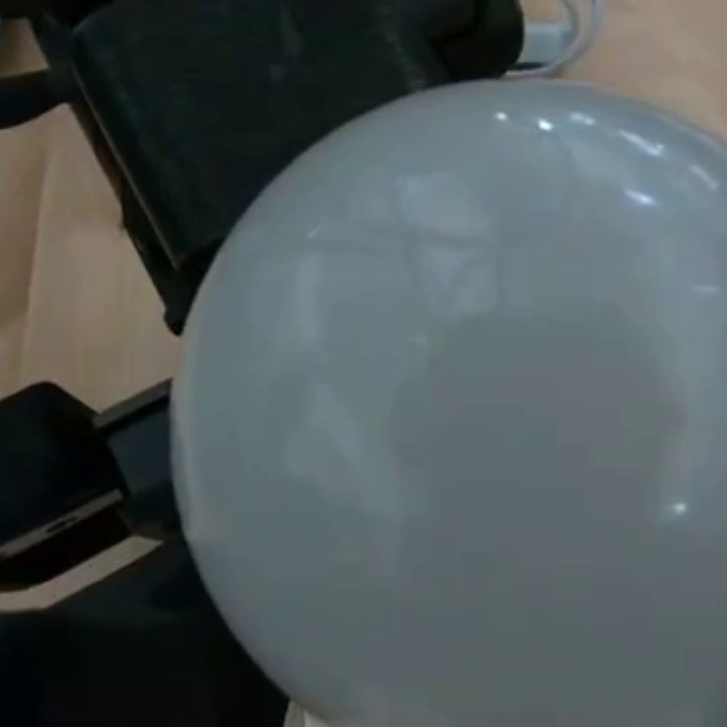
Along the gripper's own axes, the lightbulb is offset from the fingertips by 0.0 inches to the right, 1.3 inches up and 1.6 inches back.
